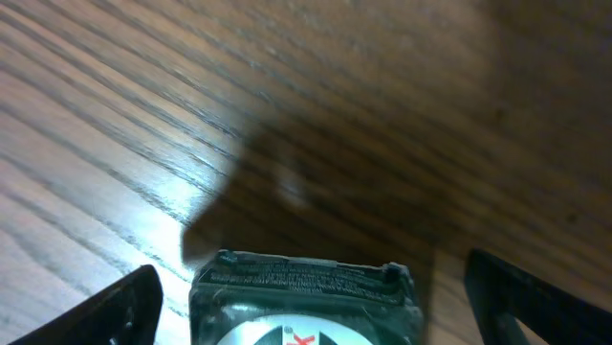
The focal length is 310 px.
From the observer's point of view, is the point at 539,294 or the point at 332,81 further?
the point at 332,81

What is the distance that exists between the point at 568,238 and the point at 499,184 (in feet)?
0.091

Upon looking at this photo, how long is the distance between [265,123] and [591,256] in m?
0.107

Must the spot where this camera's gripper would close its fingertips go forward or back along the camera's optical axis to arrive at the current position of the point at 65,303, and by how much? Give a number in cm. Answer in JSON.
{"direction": "forward", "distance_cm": 2.1}

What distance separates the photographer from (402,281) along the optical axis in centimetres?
9.1

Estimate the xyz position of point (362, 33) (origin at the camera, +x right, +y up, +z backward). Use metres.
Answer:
(0.017, 0.038, -0.086)

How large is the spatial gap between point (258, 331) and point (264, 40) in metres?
0.078

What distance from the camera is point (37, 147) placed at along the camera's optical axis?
0.102 metres

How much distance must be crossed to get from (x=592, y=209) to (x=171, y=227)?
0.429 ft

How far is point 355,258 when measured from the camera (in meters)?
0.101

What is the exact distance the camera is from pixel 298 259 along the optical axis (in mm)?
101

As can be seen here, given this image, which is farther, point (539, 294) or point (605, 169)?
point (605, 169)

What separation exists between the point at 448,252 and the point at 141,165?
102mm

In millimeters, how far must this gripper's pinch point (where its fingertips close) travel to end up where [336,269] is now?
11

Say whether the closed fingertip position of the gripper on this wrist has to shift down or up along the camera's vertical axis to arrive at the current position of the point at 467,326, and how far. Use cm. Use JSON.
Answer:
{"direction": "down", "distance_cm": 1.7}

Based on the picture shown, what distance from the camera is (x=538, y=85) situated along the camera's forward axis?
0.085 metres

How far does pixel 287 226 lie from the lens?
0.330 ft

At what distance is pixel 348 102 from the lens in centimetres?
9.0

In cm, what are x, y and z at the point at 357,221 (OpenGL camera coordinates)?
(1.7, -1.6, -9.8)

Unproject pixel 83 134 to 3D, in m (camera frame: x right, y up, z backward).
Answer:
(-0.071, 0.012, -0.100)

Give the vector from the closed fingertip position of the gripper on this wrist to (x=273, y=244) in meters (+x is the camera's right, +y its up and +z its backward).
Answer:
(-0.010, 0.011, -0.008)

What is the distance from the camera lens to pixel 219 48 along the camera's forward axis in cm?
9.0

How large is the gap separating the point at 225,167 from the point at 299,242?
1.35 inches

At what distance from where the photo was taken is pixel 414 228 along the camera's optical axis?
0.318 ft
